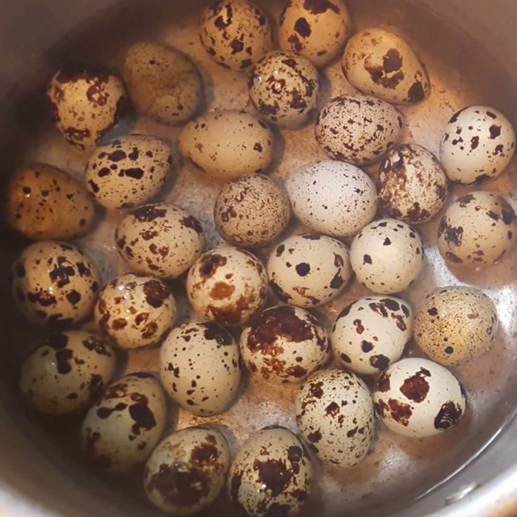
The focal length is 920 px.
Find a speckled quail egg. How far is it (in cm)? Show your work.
Pixel: (125, 424)
Edge pixels: (99, 468), (152, 375)
Size in the image = sqrt((152 - 99)**2 + (468 - 375)**2) = 107 px
Actual size ~ 3.3 cm
Distance = focal length * actual size / size in the image = 920 * 3.3 / 107 = 28.4 cm
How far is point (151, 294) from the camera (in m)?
0.292
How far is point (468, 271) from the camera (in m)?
0.312
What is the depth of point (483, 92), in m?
0.316
